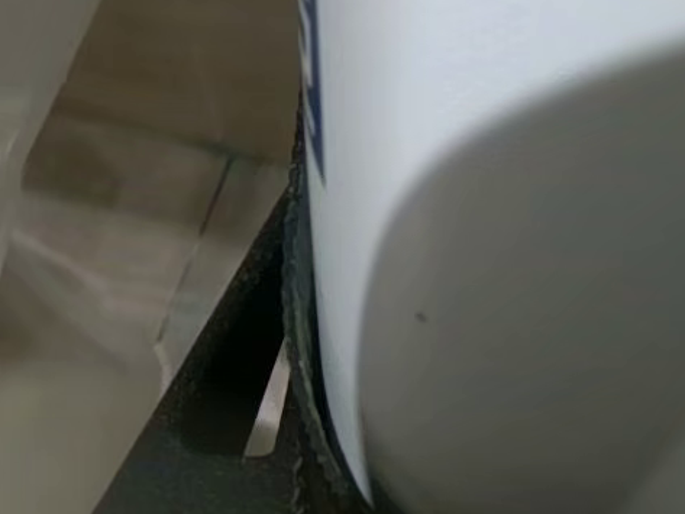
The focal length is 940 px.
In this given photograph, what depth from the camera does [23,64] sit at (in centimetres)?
20.4

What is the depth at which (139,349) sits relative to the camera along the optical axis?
570mm

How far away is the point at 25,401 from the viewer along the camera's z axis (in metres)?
0.403

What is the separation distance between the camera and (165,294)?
0.608 m

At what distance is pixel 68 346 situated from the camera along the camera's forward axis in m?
0.454

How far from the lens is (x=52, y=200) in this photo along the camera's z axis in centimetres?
63.9

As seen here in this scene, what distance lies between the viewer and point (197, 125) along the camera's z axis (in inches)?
25.12
